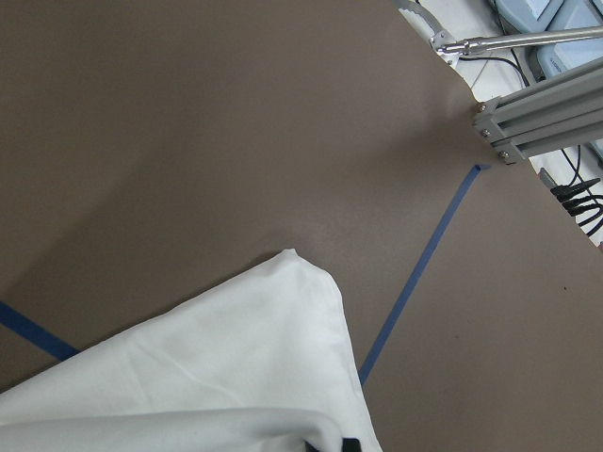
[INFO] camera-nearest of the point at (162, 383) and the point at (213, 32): point at (162, 383)
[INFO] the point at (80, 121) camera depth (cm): 28.4
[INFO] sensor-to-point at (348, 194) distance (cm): 37.4
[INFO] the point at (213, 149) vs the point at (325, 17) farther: point at (325, 17)
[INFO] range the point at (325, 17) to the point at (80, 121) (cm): 22.2
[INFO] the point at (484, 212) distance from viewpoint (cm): 44.8
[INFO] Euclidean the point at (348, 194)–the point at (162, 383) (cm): 20.4
